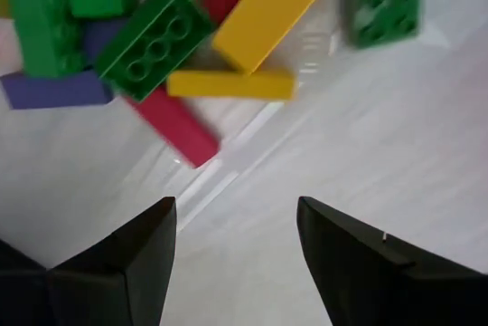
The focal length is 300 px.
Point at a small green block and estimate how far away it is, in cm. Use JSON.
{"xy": [384, 19], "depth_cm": 15.6}
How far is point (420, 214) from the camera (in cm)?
23.0
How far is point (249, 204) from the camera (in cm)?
24.4
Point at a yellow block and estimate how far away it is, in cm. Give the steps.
Location: (268, 85)
Edges: (167, 84), (294, 85)
Apparent size = √((294 − 167)² + (85 − 84)²) = 127 px
Actual size ≈ 7.6 cm
Depth = focal length × actual size ÷ apparent size = 300 × 7.6 ÷ 127 = 18.0 cm
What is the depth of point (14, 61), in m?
0.211
